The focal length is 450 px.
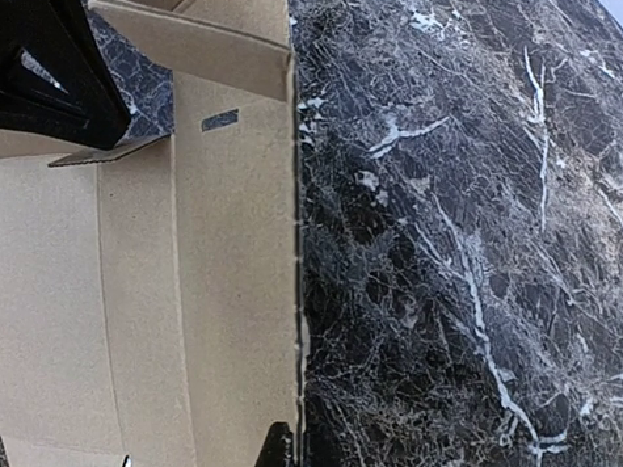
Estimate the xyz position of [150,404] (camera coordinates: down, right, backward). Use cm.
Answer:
(8.7, -8.1, -20.7)

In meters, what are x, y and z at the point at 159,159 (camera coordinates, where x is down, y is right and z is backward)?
(-0.034, -0.070, -0.196)

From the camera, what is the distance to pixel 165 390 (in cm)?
20.4

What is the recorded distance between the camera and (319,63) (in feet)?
1.03

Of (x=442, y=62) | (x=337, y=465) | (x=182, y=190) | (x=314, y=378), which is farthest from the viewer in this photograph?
(x=442, y=62)

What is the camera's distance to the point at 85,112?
159mm

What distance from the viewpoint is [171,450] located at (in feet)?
0.69

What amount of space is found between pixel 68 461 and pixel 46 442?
1.7 cm

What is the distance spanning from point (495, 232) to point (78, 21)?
27.2 cm

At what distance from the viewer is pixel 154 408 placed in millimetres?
207

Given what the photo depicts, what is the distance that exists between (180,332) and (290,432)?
0.408ft

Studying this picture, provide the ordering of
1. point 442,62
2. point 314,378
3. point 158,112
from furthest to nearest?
point 442,62, point 158,112, point 314,378

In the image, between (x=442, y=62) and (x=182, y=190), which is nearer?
(x=182, y=190)

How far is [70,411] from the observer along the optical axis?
208 mm

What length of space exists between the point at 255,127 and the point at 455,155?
0.21 m

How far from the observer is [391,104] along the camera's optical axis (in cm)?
30.9

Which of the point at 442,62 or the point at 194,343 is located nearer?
the point at 194,343

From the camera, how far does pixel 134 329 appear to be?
0.20 m

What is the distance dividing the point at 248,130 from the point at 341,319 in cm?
15.8

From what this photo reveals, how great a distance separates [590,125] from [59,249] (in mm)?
400

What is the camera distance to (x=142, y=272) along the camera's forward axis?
7.87 inches

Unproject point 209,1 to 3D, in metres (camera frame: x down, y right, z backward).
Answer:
(-0.078, -0.034, -0.135)

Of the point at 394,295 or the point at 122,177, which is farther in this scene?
the point at 394,295
